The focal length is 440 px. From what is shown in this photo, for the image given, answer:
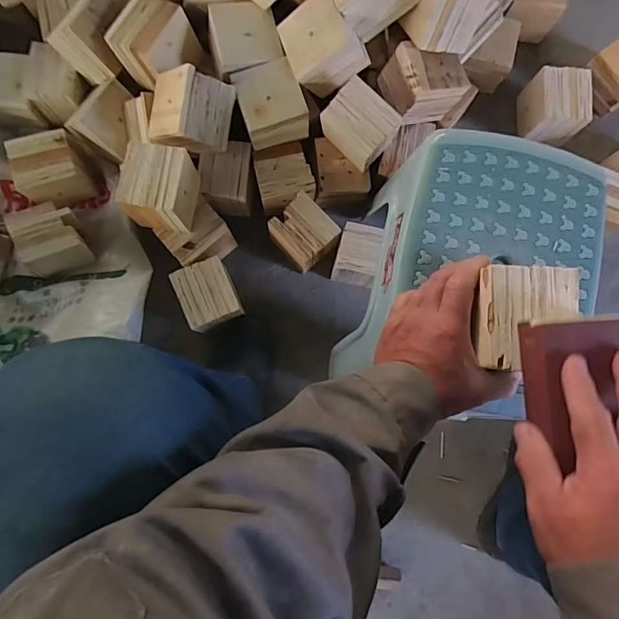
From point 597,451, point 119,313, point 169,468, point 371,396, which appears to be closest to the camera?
point 169,468

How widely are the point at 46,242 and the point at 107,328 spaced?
0.567 ft

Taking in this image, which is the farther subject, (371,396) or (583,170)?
(583,170)

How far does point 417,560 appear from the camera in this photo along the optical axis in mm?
732

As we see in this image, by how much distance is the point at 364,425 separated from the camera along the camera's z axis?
1.149 feet

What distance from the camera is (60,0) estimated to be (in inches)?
30.93

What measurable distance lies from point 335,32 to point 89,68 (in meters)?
0.424

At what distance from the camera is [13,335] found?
0.734 m

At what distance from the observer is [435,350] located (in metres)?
0.390

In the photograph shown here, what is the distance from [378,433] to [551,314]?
0.597ft

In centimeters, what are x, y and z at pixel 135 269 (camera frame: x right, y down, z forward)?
(-29.9, -6.9, 76.0)

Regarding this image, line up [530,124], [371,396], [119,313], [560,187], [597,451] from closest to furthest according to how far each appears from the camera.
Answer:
[597,451], [371,396], [560,187], [119,313], [530,124]

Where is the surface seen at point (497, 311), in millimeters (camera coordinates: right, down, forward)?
(160, 2, 377)

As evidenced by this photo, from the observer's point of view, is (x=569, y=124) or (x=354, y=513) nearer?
(x=354, y=513)

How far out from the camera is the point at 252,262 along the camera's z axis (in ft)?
2.568

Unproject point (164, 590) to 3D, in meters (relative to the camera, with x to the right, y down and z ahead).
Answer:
(-0.066, 0.128, 0.202)

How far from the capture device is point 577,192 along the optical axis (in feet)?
1.625

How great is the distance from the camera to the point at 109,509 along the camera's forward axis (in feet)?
0.780

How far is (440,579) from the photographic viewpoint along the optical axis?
723 mm

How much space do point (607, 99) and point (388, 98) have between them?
423 mm

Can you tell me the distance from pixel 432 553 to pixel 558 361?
538 mm

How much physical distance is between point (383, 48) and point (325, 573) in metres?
0.752

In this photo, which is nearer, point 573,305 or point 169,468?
point 169,468
